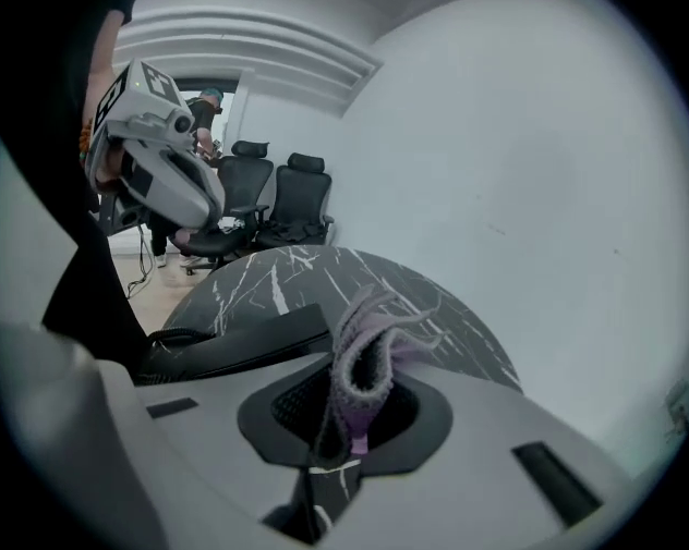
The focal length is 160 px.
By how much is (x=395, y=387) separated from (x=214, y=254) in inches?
46.49

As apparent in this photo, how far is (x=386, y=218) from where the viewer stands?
34.05 inches

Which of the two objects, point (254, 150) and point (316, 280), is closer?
point (316, 280)

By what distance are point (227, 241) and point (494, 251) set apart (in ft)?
4.513

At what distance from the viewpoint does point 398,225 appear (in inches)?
31.28

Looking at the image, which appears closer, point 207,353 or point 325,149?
point 207,353

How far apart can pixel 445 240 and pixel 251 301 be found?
2.214ft

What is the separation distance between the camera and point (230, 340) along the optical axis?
0.546 feet

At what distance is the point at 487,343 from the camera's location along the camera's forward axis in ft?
1.173

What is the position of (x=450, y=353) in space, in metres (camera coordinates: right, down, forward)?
(0.234, 0.175, 0.308)

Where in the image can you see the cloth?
[370, 354]

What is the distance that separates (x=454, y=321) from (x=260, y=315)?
48.7 cm

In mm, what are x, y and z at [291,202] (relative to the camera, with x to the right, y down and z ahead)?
(-476, -654, 1373)

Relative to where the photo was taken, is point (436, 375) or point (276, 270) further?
point (276, 270)

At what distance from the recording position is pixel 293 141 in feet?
4.045

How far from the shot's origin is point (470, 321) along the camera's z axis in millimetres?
427

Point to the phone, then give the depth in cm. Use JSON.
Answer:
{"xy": [240, 335], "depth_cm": 17.0}

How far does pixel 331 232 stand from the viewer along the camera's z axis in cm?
145.0

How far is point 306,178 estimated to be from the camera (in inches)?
53.27
